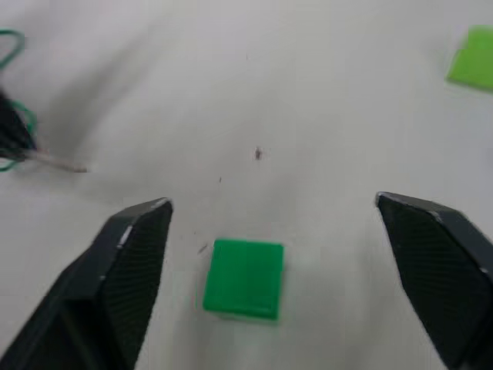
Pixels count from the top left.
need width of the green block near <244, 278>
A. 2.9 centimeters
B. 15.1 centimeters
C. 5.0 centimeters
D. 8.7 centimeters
A
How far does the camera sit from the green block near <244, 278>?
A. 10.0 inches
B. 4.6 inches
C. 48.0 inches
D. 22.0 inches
B
